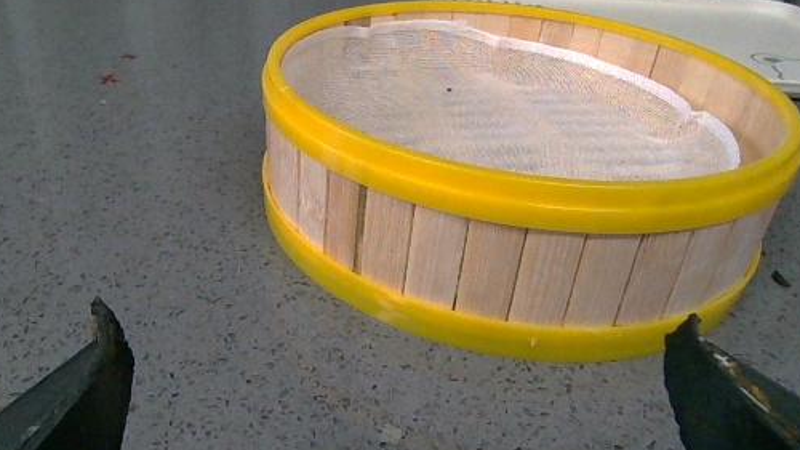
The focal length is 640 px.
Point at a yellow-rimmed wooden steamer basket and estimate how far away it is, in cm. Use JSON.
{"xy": [476, 257], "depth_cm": 19.4}
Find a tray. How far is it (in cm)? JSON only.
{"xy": [789, 44], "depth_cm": 58.3}
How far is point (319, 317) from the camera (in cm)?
22.4
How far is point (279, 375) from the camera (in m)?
0.199
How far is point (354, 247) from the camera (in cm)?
21.7
